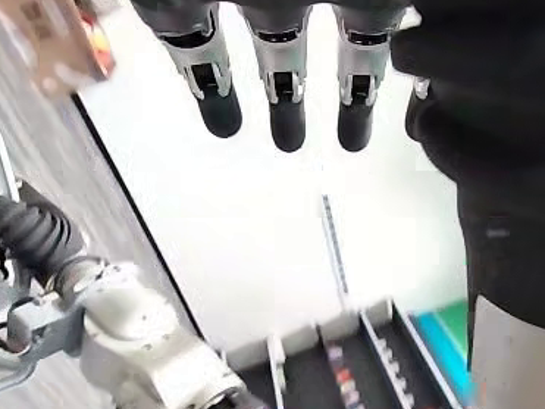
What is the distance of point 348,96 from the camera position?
186 mm

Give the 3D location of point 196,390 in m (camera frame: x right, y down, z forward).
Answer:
(-0.052, 0.127, 0.300)

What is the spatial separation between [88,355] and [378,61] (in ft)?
0.944

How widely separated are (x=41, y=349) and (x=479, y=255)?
337 millimetres

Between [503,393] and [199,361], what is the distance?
0.845ft

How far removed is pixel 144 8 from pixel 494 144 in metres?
0.075

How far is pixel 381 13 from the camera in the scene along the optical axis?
0.109m

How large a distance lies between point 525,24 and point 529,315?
5.1 cm

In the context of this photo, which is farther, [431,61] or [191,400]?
[191,400]

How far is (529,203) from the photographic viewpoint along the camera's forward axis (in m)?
0.063

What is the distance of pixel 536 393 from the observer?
83 millimetres

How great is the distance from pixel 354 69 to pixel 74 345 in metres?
0.298

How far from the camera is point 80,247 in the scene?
0.378 metres

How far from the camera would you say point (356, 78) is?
172mm

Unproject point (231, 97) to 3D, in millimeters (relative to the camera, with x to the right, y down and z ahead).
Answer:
(-15, -40, 178)

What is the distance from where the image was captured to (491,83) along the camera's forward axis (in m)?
0.058

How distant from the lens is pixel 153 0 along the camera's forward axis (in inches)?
3.75

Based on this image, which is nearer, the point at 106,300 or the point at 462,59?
the point at 462,59

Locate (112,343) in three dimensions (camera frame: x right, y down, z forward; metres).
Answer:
(-0.111, 0.098, 0.320)

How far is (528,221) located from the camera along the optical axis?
2.63 inches

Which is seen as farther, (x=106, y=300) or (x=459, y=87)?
(x=106, y=300)
